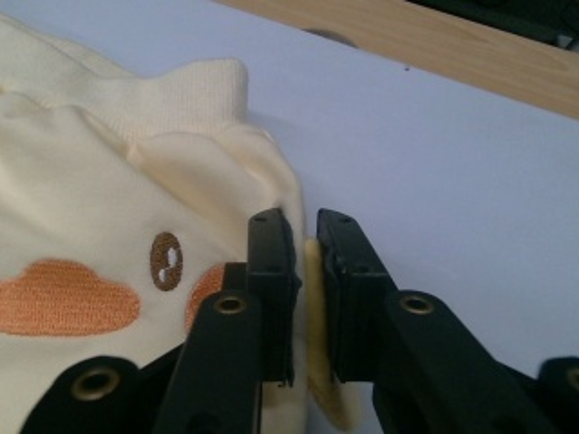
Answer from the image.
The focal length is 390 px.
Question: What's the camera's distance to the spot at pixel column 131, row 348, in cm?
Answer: 9 centimeters

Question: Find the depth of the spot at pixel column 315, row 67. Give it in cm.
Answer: 19 centimeters

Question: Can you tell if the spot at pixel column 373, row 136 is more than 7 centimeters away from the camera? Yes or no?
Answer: yes

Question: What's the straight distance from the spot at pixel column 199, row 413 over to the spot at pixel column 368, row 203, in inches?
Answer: 5 inches

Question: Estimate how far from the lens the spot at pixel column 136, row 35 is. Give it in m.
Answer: 0.19 meters

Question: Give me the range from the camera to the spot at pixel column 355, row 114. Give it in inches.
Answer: 7 inches

